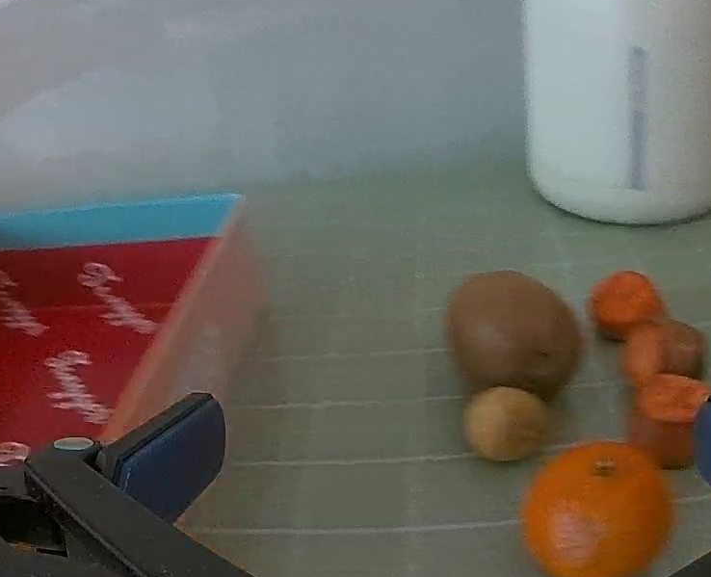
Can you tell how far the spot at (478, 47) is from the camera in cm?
46.3

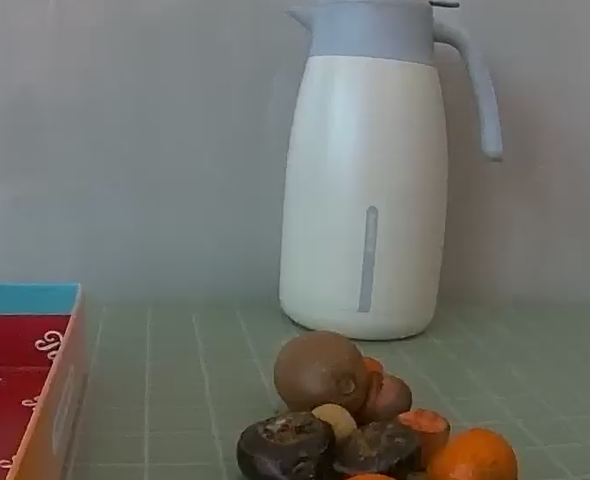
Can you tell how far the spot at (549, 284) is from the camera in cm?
65.2

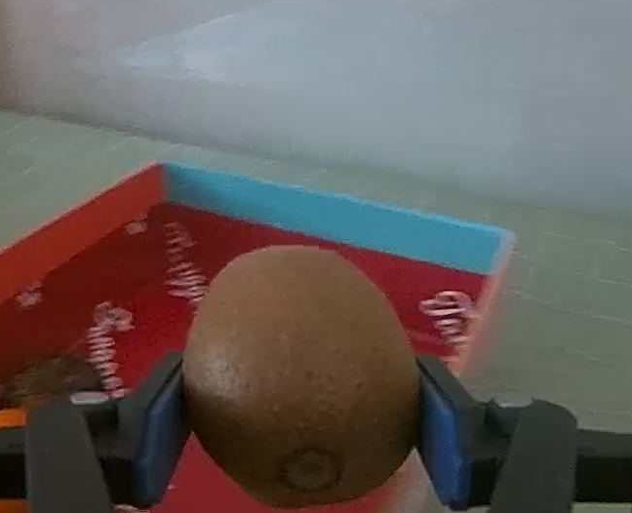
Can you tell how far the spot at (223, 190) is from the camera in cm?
32.4

